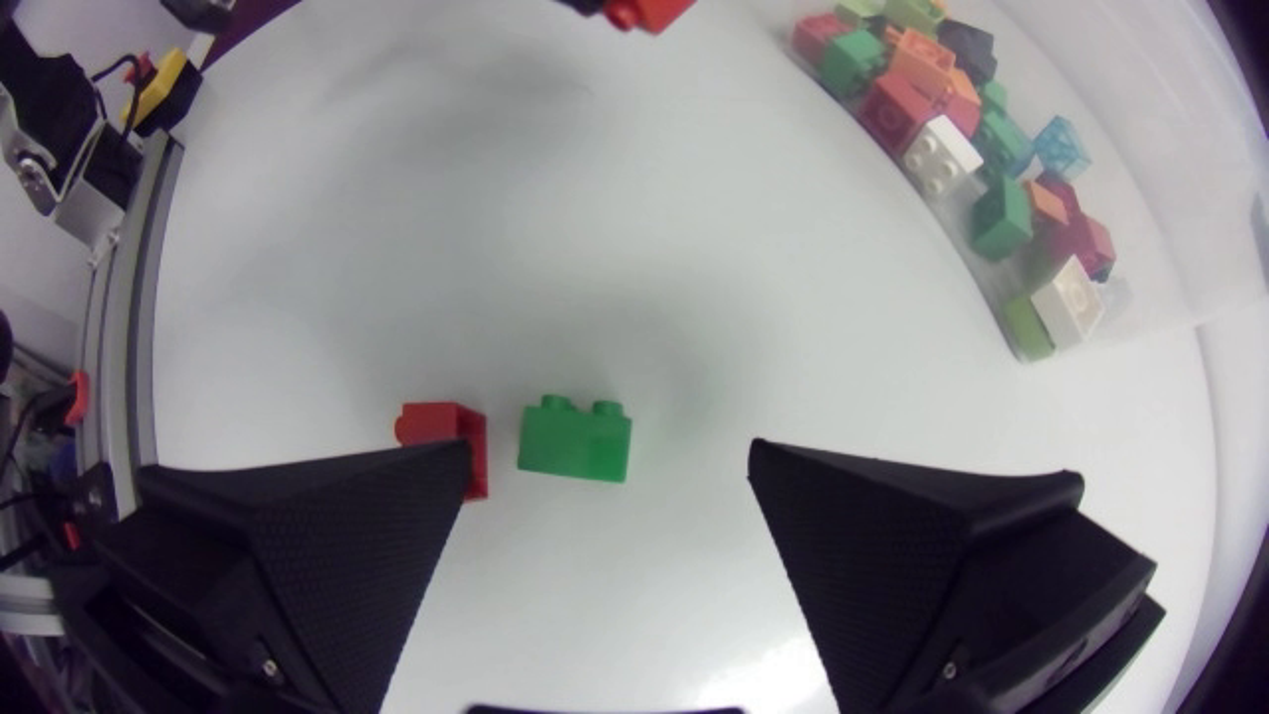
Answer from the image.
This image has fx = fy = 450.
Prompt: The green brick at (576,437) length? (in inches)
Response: I make the green brick at (576,437) about 1.3 inches.

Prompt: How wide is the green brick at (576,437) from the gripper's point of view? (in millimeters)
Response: Around 20 millimeters across.

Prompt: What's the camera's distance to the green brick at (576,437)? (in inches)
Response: The green brick at (576,437) sits about 5.0 inches away.

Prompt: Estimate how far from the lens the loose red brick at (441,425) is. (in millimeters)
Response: It's about 128 millimeters away.

